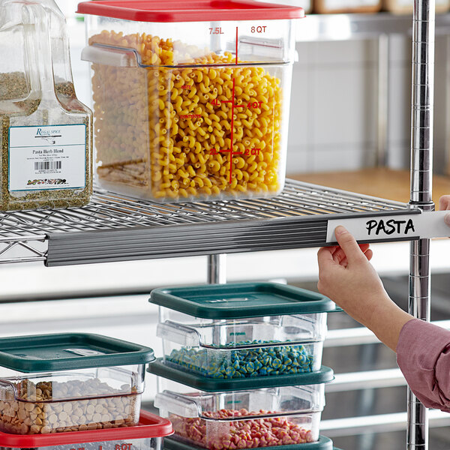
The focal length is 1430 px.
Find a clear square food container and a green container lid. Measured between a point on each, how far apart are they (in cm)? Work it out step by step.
Clear square food container: at (241, 329), depth ≈ 164.9 cm
Green container lid: at (238, 382), depth ≈ 163.7 cm
Offset across the image ≈ 5.9 cm
Depth offset = 164.9 - 163.7 = 1.2 cm
Total distance = √(offset across the image² + depth offset²) = √(5.9² + 1.2²) = 6.0 cm
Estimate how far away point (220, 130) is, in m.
1.556
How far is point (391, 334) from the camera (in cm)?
148.7
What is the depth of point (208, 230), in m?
1.430
